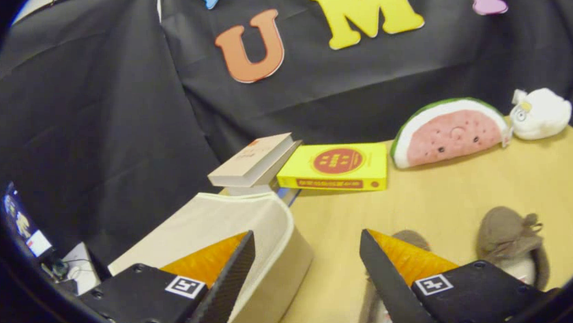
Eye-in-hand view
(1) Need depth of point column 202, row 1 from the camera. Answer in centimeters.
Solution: It's roughly 78.8 cm from the lens.
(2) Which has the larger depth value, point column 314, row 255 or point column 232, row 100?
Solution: Point column 232, row 100 is the more distant one.
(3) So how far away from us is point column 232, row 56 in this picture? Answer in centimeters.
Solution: Approximately 87.5 cm.
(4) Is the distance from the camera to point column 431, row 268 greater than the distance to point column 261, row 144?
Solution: no
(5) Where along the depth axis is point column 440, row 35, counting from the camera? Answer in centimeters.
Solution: It's roughly 47.4 cm from the lens.
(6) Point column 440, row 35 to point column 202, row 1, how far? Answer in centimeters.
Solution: Somewhere around 114.3 cm.
